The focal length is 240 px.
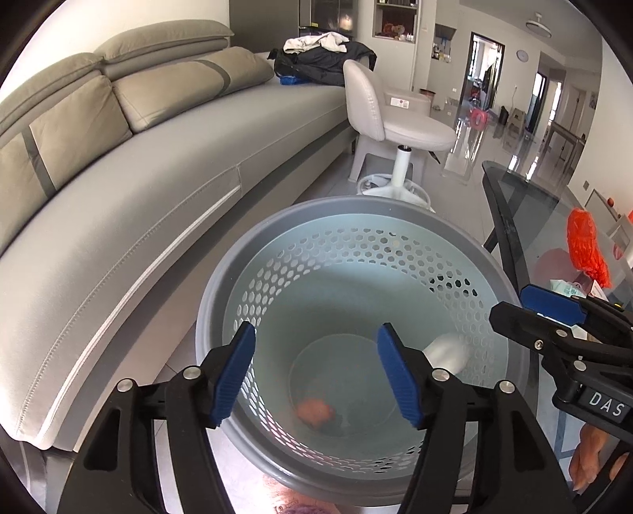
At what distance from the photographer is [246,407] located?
5.22 inches

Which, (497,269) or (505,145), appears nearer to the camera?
(497,269)

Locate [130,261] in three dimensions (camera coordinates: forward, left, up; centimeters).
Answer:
(24.9, 24.2, 0.5)

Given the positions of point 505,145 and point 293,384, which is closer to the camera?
point 293,384

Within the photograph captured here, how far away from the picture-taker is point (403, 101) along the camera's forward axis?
0.784 metres

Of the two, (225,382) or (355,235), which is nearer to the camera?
(225,382)

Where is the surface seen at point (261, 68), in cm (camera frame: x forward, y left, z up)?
(84.3, 25.8, 92.4)

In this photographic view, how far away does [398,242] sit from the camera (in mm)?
261

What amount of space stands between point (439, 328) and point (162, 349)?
47.5 cm

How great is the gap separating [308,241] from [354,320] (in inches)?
6.74

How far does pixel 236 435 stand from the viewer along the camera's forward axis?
0.330 feet

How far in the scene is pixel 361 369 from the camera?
1.175 ft

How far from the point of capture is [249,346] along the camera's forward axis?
0.101m

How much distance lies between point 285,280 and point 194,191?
0.207 m

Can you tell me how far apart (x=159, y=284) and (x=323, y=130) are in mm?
631

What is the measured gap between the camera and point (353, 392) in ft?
1.095

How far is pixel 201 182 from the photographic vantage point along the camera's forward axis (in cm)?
32.9
